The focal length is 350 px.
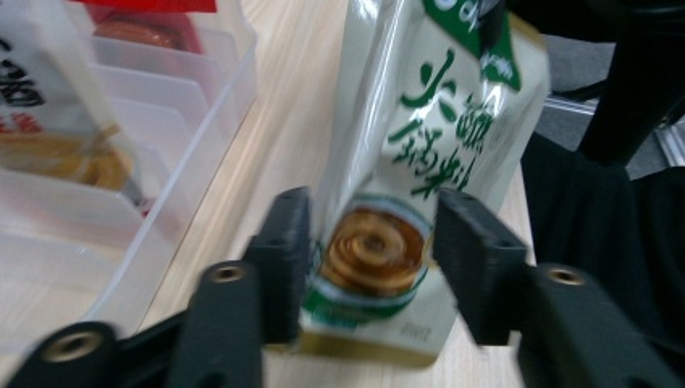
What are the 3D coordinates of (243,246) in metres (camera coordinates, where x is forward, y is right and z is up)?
(0.205, -0.058, -0.030)

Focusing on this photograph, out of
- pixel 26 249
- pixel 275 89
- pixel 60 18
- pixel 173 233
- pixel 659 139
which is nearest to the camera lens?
pixel 60 18

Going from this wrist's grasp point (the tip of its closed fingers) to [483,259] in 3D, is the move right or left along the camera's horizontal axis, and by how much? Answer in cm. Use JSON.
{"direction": "right", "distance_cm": 2.0}

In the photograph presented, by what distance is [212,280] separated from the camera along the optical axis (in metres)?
0.067

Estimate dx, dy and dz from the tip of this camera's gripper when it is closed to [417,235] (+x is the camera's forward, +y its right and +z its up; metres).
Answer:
(0.031, 0.021, -0.009)

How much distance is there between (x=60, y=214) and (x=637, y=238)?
383 millimetres

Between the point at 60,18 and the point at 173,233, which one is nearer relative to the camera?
the point at 60,18

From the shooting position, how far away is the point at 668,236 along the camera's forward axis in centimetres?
26.5

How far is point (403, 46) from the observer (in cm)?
12.6

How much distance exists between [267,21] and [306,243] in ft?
1.066

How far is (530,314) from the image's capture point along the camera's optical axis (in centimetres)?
6.6

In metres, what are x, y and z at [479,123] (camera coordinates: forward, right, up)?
(0.140, 0.055, 0.028)

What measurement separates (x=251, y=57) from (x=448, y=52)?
15.9 centimetres

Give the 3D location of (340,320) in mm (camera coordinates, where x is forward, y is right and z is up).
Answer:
(148, -1, -53)

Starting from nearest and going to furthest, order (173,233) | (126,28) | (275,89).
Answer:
1. (173,233)
2. (126,28)
3. (275,89)

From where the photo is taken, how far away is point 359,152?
127mm

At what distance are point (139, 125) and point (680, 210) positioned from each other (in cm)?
39.2

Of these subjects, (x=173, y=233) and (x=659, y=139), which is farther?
(x=659, y=139)

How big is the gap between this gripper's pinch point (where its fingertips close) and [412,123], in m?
0.042

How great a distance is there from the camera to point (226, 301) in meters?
0.062

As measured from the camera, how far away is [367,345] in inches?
6.26

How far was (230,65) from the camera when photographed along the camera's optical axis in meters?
0.236

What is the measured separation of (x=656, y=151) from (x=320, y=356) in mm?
1534

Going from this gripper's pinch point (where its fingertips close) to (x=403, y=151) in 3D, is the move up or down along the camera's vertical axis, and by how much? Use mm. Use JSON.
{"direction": "up", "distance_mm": 24}

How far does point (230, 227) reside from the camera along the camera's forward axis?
212 millimetres

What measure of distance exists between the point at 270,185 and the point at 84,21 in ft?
0.505

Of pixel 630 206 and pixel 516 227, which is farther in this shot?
pixel 630 206
